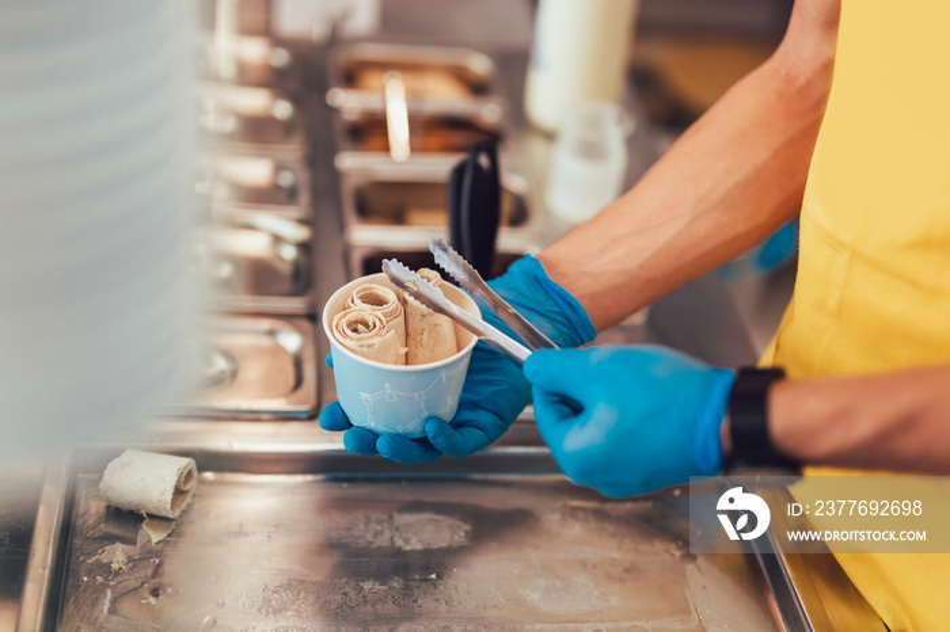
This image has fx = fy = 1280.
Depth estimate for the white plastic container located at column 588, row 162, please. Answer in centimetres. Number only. 130.2
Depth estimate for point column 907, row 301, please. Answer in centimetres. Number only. 85.9
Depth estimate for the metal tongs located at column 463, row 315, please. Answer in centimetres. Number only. 80.9
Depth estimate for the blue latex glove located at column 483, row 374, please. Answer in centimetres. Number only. 93.6
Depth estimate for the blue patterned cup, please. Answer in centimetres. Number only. 81.7
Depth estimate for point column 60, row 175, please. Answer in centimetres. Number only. 56.0
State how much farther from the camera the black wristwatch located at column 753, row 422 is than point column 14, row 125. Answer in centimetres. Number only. 21.4
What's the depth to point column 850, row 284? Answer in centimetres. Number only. 89.8
